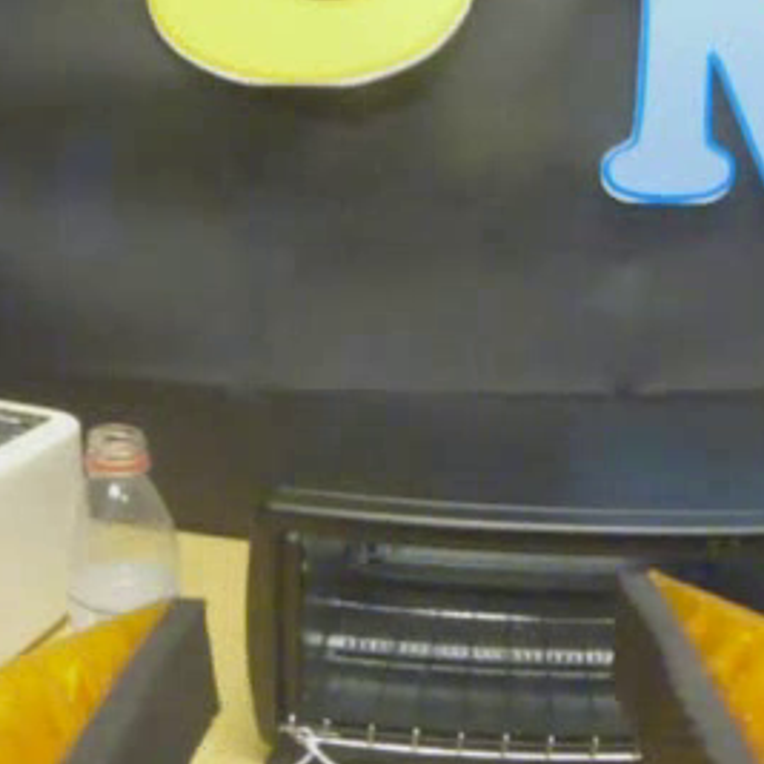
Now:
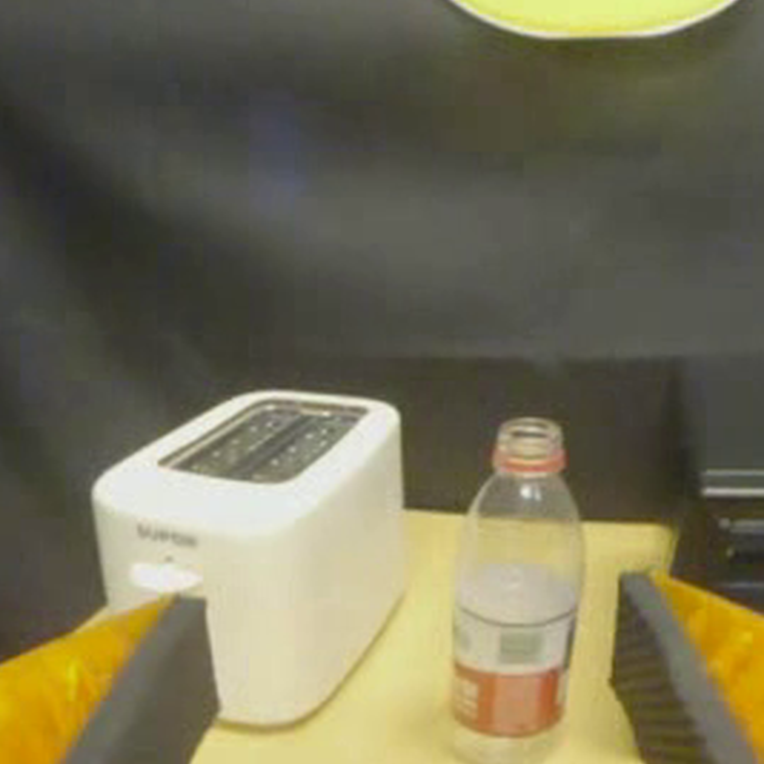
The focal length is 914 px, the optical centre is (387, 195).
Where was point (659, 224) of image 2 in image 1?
[346, 262]
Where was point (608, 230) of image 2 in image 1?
[297, 265]
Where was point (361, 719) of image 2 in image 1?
hidden
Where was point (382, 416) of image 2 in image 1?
[59, 425]
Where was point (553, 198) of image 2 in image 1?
[248, 233]
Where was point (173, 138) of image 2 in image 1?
out of view
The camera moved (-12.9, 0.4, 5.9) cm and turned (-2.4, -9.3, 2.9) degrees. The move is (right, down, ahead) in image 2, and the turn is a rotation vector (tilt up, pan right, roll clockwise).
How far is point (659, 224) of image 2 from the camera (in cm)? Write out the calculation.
Match in image 1: (346, 262)
Lens distortion: too large to triangulate
Estimated depth ≈ 73.2 cm
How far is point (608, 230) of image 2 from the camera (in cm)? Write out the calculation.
Match in image 1: (297, 265)
Lens distortion: too large to triangulate
Estimated depth ≈ 74.1 cm
